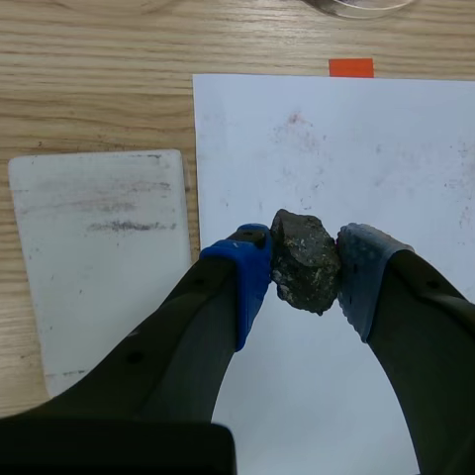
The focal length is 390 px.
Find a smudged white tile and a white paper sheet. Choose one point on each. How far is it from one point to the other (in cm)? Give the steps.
Smudged white tile: pixel (100, 257), depth ≈ 15.7 cm
White paper sheet: pixel (426, 148), depth ≈ 18.1 cm
Difference in the image plane ≈ 15.0 cm
Depth difference = 18.1 − 15.7 = 2.4 cm
Distance = √(difference in the image plane² + depth difference²) = √(15.0² + 2.4²) = 15.2 cm
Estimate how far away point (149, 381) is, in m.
0.071
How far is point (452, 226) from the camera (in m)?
0.191
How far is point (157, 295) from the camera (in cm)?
16.6
